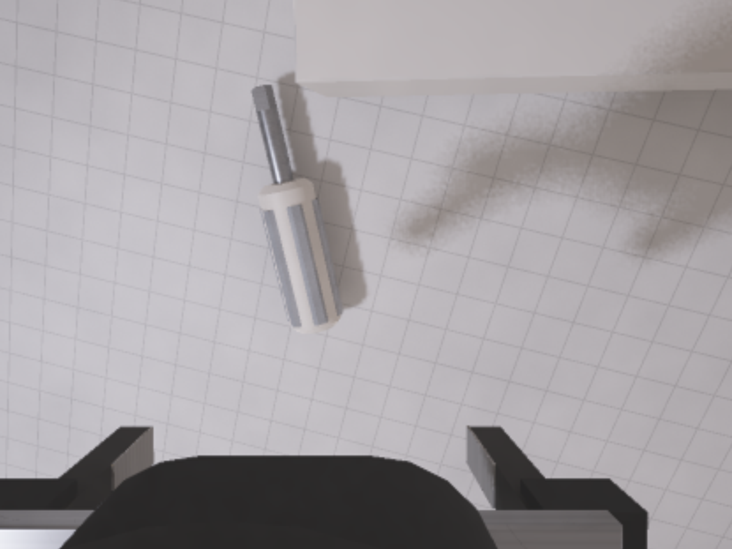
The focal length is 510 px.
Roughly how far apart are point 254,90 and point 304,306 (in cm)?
9.7

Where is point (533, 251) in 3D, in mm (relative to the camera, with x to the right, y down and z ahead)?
(79, -11, 248)

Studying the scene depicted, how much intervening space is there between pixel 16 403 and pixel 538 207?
0.310 meters

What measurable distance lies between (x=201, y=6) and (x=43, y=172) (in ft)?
0.380

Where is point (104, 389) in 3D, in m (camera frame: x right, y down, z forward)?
(-0.151, 0.066, 0.280)

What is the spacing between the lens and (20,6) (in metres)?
0.226

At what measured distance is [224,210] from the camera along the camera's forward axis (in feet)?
0.816

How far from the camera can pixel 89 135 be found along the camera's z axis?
24.1 cm

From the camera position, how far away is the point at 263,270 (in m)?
0.256

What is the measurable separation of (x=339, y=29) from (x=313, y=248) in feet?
0.328

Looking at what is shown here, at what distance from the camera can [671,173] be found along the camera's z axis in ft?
0.772

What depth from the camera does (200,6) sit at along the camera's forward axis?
223 mm

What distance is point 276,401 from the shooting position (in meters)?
0.277

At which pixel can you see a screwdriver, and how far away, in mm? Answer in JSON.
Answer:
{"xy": [295, 232], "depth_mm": 222}

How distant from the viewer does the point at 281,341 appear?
267 mm
